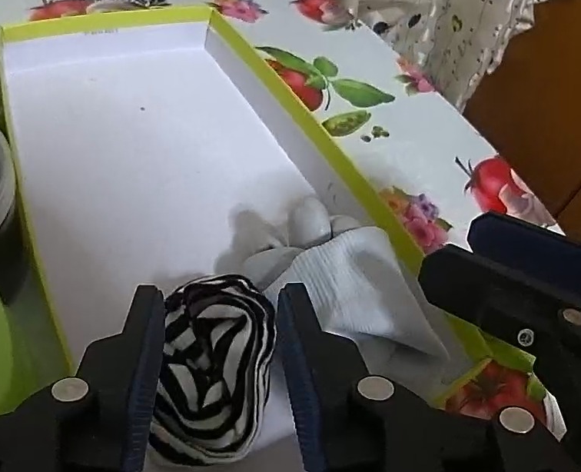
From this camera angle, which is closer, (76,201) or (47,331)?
(47,331)

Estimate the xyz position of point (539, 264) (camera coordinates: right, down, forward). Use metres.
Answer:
(0.089, 0.012, 0.153)

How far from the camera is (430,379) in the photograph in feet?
0.51

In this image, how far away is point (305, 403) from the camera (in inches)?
3.52

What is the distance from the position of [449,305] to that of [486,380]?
11.7 centimetres

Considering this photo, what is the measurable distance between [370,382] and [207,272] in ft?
0.45

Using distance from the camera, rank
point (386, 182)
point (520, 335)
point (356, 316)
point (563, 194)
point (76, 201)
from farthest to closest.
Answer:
1. point (563, 194)
2. point (386, 182)
3. point (76, 201)
4. point (356, 316)
5. point (520, 335)

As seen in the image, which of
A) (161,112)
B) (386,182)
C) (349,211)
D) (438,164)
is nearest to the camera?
(349,211)

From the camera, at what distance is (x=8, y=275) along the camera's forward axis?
155mm

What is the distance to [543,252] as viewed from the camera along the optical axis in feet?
0.49

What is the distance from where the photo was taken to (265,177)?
25.9cm

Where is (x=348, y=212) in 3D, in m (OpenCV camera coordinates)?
(0.030, -0.012, 0.244)

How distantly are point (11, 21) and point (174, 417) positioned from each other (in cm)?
31.1

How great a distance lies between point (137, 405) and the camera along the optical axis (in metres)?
0.08

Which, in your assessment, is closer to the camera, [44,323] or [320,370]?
[320,370]

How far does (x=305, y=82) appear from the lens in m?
0.33

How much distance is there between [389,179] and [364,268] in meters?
0.14

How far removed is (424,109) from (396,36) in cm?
61.5

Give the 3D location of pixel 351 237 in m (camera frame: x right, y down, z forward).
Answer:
(0.022, 0.001, 0.172)

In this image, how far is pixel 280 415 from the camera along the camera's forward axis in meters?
0.18

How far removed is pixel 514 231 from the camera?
0.515 feet

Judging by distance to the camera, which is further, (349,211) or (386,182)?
(386,182)
